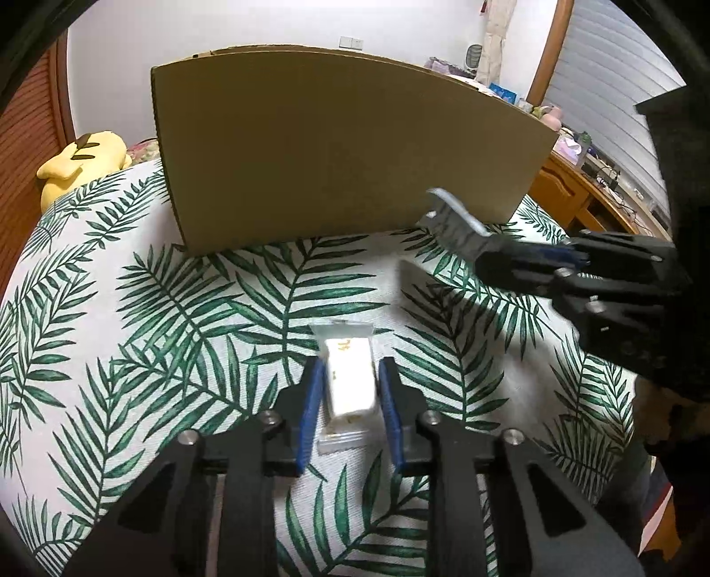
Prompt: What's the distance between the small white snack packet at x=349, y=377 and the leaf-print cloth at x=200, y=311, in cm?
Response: about 9.1 cm

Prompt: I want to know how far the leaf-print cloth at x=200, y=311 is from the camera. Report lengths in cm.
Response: about 13.7 cm

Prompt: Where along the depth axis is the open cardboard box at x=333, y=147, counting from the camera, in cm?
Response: about 13.2 cm

